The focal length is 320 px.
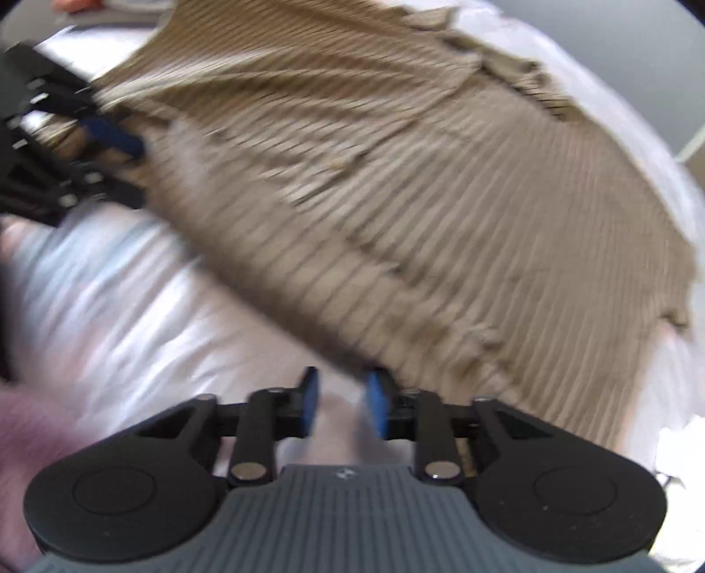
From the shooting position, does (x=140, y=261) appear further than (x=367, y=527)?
Yes

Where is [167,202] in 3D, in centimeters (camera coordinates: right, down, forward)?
(-11.7, -6.0, 18.6)

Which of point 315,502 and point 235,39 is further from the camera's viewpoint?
point 235,39

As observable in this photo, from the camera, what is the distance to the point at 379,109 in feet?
0.879

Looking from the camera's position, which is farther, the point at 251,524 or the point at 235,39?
the point at 235,39

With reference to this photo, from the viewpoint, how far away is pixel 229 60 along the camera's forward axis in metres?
0.267

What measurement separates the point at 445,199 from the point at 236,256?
0.511 feet

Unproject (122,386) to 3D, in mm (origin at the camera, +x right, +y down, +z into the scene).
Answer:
(-124, 50, 146)

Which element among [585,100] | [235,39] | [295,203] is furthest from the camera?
[585,100]

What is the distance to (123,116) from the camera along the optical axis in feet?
0.676

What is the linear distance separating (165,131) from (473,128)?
284 mm

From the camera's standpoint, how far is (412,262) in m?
0.203

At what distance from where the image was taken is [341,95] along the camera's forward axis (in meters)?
0.268

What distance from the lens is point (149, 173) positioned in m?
0.193

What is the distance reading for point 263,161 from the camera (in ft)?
0.720

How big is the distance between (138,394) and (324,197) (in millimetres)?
169

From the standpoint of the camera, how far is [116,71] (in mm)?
232

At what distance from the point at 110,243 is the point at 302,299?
141 mm

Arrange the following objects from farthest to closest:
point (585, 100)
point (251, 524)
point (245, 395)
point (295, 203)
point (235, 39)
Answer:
point (585, 100) > point (235, 39) > point (295, 203) > point (245, 395) > point (251, 524)

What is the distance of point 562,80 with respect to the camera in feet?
1.586

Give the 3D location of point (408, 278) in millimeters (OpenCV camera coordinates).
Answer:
(38, -10, 198)

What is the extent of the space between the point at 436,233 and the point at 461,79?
0.268 m

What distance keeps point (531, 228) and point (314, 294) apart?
0.191 m
